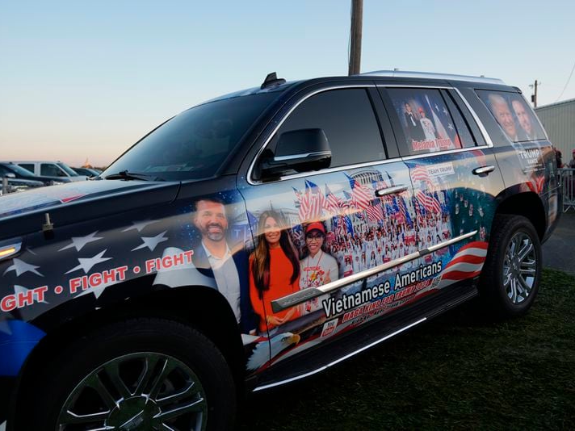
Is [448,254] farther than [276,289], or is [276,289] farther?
[448,254]

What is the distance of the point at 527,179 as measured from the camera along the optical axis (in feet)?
12.8

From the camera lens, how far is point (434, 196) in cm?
309

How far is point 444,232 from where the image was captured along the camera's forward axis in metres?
3.14

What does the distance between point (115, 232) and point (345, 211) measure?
1223 mm

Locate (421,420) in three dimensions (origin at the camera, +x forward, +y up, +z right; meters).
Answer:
(2.50, -1.08, 0.70)

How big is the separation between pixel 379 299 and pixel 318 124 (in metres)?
1.07

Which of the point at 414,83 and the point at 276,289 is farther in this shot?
the point at 414,83

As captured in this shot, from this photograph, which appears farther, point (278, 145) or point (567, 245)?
point (567, 245)

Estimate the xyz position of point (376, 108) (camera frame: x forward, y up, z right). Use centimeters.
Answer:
(303, 69, 57)

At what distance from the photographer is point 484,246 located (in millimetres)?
3549

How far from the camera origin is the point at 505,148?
3.79 metres

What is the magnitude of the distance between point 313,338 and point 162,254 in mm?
974

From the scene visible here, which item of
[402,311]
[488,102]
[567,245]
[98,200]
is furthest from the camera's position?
[567,245]

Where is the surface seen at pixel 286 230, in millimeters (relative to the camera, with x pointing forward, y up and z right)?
(2293, -73, -6)

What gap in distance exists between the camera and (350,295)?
256 cm

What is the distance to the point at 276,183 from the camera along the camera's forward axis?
2.35m

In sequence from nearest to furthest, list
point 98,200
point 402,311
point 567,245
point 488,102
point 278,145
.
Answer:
point 98,200 → point 278,145 → point 402,311 → point 488,102 → point 567,245

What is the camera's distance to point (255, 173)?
7.60ft

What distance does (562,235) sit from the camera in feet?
28.1

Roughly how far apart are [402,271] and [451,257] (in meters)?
0.56

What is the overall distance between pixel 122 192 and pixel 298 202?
2.76ft

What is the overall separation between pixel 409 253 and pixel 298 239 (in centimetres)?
89
